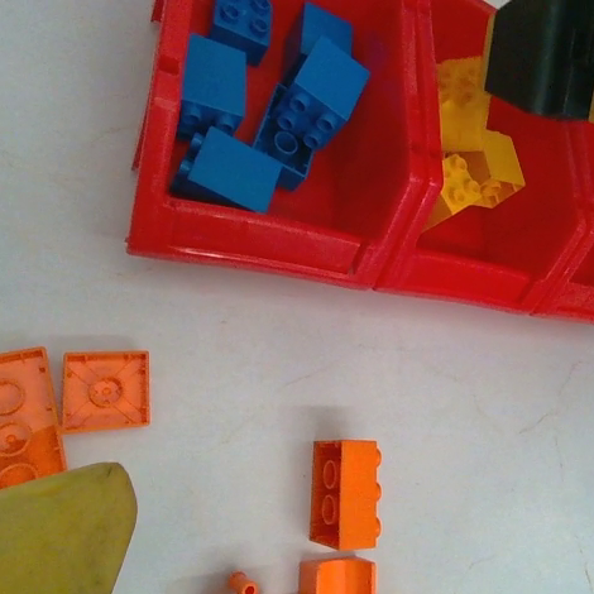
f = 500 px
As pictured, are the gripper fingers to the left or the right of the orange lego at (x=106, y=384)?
Right.
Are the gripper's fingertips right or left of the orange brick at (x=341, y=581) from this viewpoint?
Right.
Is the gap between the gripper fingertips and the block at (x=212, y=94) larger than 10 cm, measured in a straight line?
Yes.
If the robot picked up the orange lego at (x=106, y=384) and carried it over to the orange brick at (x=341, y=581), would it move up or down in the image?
Down.
